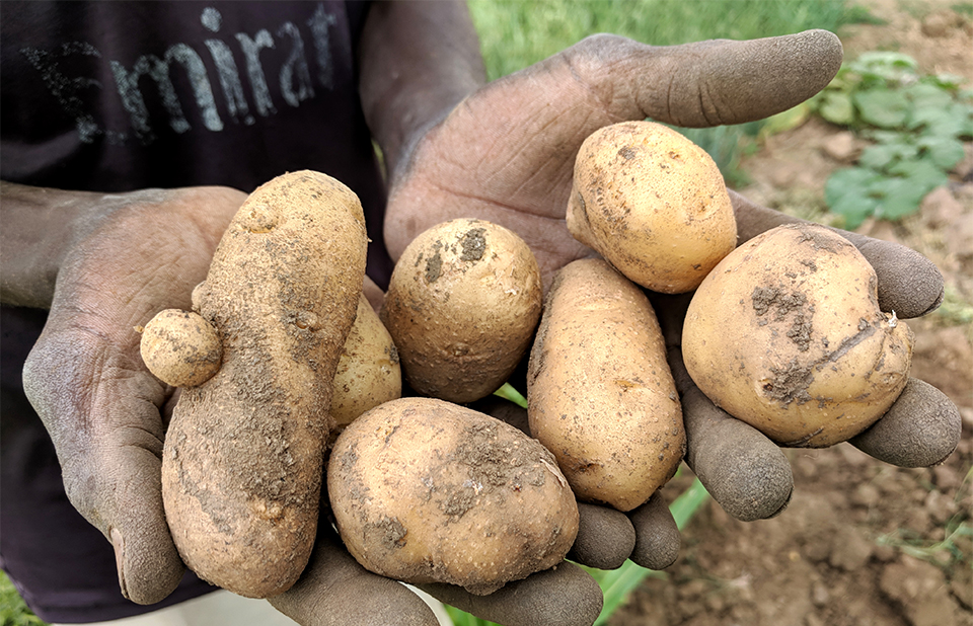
(1) How much is the width of the potato @ (266, 384) (centimeters)? Answer in a sentence.
Solution: To grasp the potato @ (266, 384), the gripper must open about 4.5 cm.
(2) Would a 1 cm slot accommodate the small potato knob widthwise? Yes or no?
Solution: no
(3) Roughly how long would you say the potato @ (266, 384) is (centimeters)? Answer in a sentence.
Solution: End to end, the potato @ (266, 384) spans about 13.1 cm.
